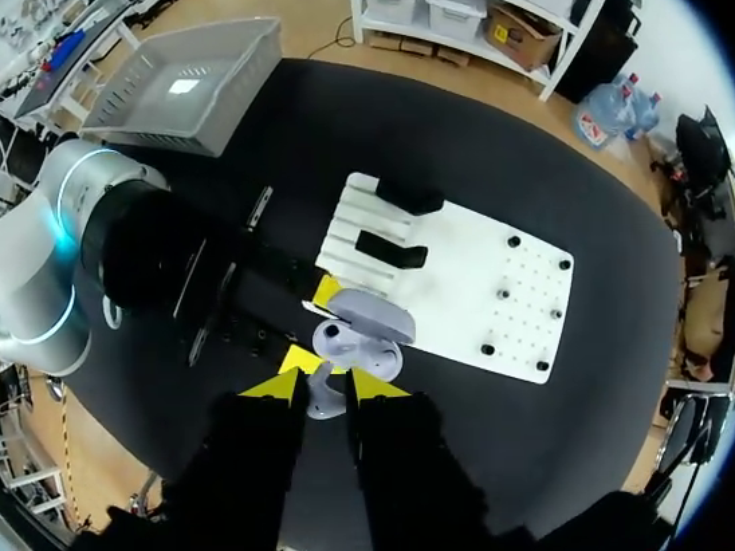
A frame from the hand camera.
Q1. What depth would a depth sensor at the camera report for the spot at pixel (303,31)? Answer in millimetres. Roughly is fine. Format: JSON
A1. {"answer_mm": 1279}

Q2. What distance is the spot at pixel (448,342) from the camera at? Answer in millimetres. Roughly is fine. Format: JSON
A2. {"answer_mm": 276}

Q3. What's the z-distance of the spot at pixel (496,211) from the camera? Answer in millimetres. Roughly is fine. Format: JSON
A3. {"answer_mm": 304}

Q4. Estimate the distance between the camera and the spot at pixel (344,99). Answer in millimetres. Roughly is fine. Format: JSON
A4. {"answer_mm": 327}

Q5. Taking depth into account, what's the distance between the spot at pixel (448,342) and the spot at pixel (303,31)? Answer in millimetres. Roughly is fine. Format: JSON
A5. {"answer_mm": 1965}

Q6. How far back from the lens is the spot at pixel (329,200)? Answer in millimetres. Roughly is fine. Format: JSON
A6. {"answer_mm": 305}

Q7. Along the viewing direction, how far away is the spot at pixel (168,337)? Answer in millimetres. Roughly is fine. Format: JSON
A7. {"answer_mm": 276}

